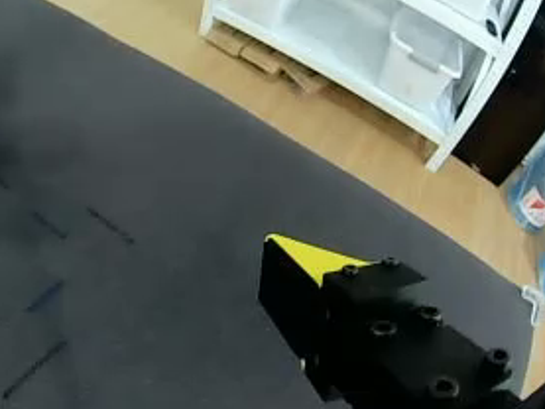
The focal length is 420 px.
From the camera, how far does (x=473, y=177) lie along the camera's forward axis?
1.54m

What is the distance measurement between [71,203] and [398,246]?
0.28 metres

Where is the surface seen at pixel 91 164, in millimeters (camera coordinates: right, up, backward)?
(-148, 31, -320)

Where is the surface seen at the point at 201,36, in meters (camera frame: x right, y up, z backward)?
(-0.269, 0.674, -1.562)

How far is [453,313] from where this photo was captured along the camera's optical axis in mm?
352

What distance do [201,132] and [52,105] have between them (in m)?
0.14

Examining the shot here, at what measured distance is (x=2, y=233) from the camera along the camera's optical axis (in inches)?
10.31

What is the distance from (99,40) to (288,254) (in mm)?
401

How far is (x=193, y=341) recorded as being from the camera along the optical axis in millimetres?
275

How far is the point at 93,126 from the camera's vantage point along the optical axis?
13.43 inches

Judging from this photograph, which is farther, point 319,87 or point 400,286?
point 319,87

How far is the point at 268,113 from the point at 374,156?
41.1cm

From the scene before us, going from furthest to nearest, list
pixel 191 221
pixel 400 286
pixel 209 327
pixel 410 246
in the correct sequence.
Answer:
pixel 410 246 > pixel 191 221 > pixel 209 327 > pixel 400 286

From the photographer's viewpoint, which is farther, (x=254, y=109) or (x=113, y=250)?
(x=254, y=109)

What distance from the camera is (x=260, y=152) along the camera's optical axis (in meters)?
0.38

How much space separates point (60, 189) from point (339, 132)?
49.39 inches

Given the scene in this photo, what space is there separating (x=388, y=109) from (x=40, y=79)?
1282 millimetres

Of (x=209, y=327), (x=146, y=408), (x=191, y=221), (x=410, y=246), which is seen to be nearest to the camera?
(x=146, y=408)

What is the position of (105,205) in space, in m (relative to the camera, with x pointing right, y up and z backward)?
(-0.128, -0.003, -0.305)

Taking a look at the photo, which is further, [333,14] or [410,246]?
[333,14]

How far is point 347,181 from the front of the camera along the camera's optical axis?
1.291 feet

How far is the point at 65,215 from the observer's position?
0.947ft

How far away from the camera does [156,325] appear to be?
0.27 meters
